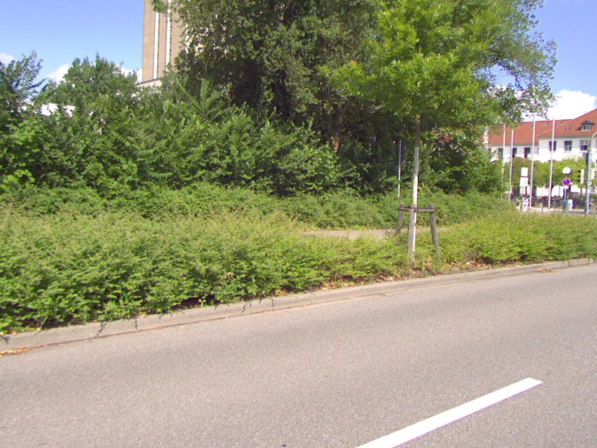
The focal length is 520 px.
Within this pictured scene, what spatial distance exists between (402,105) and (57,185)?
25.0 feet

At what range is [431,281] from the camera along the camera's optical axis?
8747 millimetres

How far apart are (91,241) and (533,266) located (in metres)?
8.93

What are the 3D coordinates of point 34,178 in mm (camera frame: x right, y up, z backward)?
(-6068, 999, -11345)

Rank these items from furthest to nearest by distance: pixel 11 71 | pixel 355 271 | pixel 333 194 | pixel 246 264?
1. pixel 333 194
2. pixel 11 71
3. pixel 355 271
4. pixel 246 264

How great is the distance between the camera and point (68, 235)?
5739 millimetres

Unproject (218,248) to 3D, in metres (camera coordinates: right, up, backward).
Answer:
(-0.99, -0.29, -6.33)

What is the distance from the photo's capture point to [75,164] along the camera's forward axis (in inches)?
477

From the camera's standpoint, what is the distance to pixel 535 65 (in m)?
31.0

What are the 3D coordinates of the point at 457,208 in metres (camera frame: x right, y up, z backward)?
(6.19, 0.61, -20.91)

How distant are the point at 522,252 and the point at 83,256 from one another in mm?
9260

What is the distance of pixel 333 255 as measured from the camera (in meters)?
7.42

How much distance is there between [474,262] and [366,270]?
3.37m

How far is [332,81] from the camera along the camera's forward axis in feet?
31.7

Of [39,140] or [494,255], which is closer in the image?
[494,255]

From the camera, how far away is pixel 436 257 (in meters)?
9.15

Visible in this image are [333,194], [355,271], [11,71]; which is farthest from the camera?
[333,194]

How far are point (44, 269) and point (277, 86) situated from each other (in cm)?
1473

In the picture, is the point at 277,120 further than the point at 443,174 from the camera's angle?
No

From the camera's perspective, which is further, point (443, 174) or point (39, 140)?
point (443, 174)

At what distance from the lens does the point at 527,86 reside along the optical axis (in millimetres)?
33202

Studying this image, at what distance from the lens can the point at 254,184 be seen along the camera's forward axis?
15.2m

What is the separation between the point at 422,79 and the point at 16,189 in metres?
8.33
